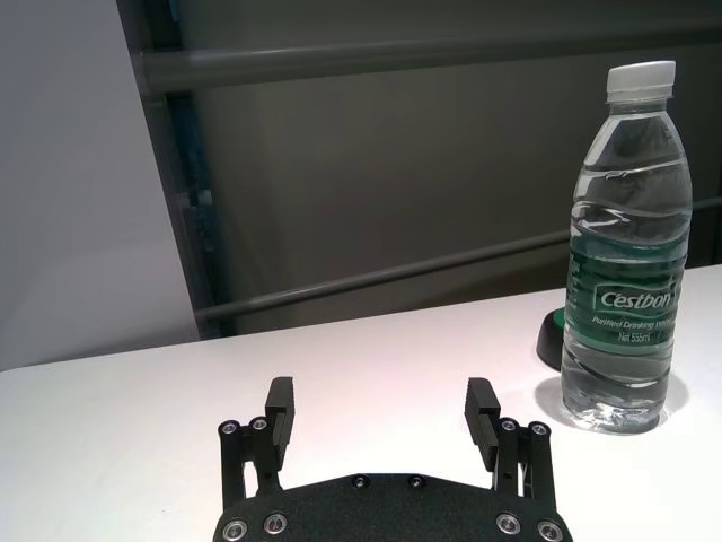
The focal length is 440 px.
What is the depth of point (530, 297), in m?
0.51
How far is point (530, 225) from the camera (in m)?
1.01
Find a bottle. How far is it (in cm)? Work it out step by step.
Pixel: (626, 272)
Endpoints: (594, 429), (654, 62)
Apparent size = √((654 − 594)² + (429 − 62)²) = 372 px
Physical size ≈ 22.9 cm
Depth = focal length × physical size ÷ apparent size = 440 × 22.9 ÷ 372 = 27.1 cm
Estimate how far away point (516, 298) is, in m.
0.51
